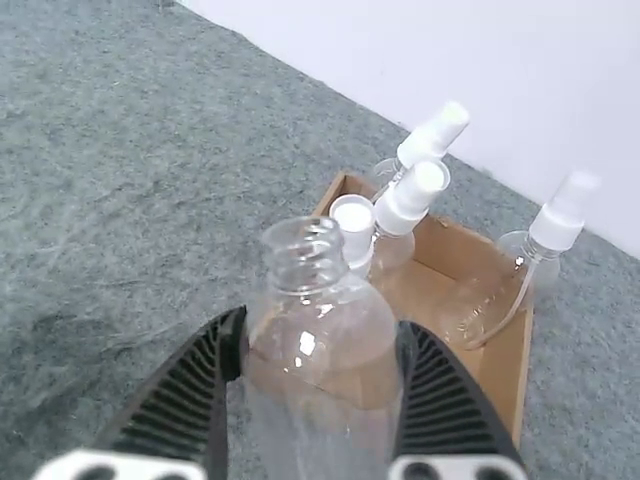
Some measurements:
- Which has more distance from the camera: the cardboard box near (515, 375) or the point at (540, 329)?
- The point at (540, 329)
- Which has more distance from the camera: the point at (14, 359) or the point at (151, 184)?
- The point at (151, 184)
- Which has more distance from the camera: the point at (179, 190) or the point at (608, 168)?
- The point at (608, 168)
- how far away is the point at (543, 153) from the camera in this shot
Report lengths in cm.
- 41.0 cm
